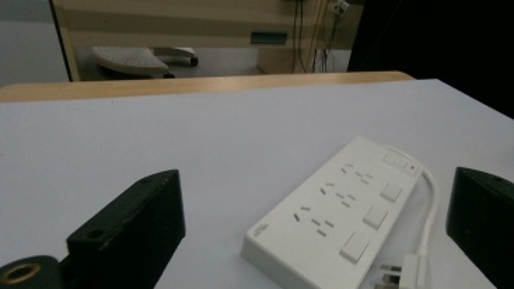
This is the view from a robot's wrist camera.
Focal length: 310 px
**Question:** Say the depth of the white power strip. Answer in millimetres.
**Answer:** around 225 millimetres

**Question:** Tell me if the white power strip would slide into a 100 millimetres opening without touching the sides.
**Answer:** yes

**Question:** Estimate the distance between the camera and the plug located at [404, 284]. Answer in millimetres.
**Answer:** around 207 millimetres

